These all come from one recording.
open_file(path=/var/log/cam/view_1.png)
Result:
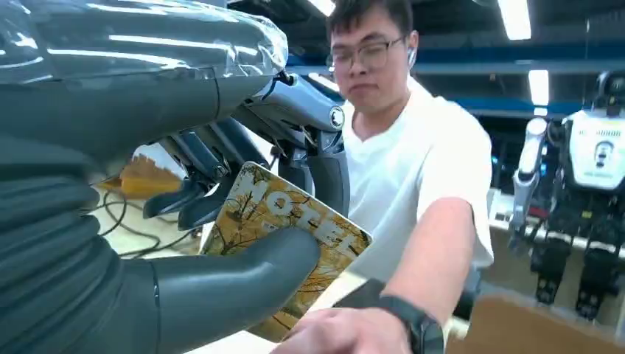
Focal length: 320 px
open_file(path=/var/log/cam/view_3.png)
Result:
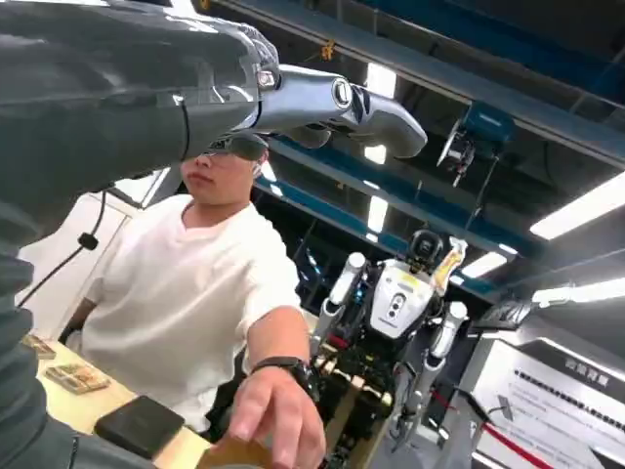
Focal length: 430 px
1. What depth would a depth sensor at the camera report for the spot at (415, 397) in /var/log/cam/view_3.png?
Approx. 212 centimeters.
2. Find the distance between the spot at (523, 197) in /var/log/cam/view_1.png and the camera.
Approx. 182 centimeters.
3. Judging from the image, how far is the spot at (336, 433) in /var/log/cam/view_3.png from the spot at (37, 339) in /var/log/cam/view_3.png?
Approx. 188 centimeters.
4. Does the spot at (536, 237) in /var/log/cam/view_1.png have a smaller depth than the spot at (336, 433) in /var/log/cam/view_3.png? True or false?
True.
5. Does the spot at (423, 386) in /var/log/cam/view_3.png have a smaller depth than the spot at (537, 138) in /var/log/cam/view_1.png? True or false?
False.
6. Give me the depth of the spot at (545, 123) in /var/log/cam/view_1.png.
Approx. 173 centimeters.
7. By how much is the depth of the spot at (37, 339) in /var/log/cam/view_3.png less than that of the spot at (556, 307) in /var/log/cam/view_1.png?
113 centimeters.
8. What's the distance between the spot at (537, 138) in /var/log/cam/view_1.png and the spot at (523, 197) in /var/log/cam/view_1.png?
Approx. 33 centimeters.
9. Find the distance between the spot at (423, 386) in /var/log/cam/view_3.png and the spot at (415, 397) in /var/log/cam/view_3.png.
Approx. 7 centimeters.
